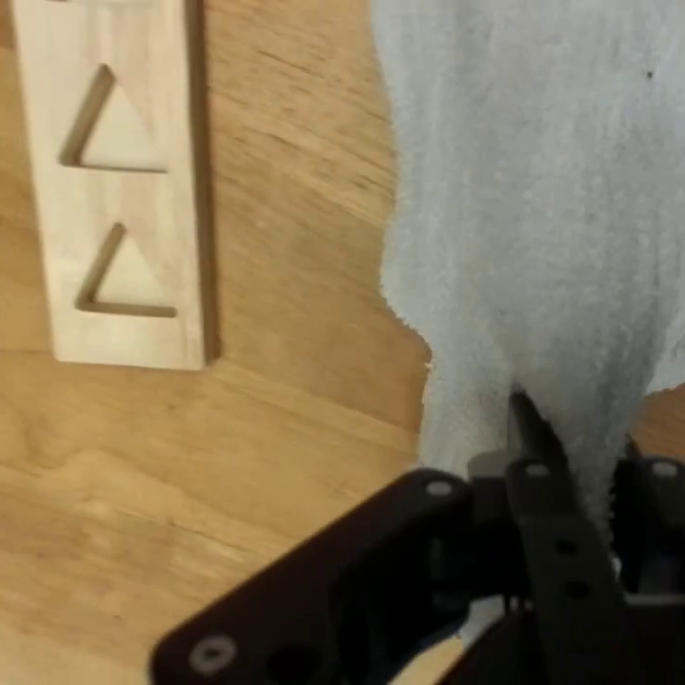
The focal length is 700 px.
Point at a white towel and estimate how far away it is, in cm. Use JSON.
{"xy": [624, 203], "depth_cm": 14.1}
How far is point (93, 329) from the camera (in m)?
0.249
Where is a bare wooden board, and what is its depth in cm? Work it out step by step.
Pixel: (112, 91)
Endpoints: (35, 188), (206, 179)
Apparent size = sqrt((206 - 35)**2 + (188 - 179)**2) = 171 px
Physical size ~ 5.7 cm
Depth = focal length * physical size / apparent size = 700 * 5.7 / 171 = 23.3 cm
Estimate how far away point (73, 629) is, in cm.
30.1
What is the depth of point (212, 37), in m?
0.226
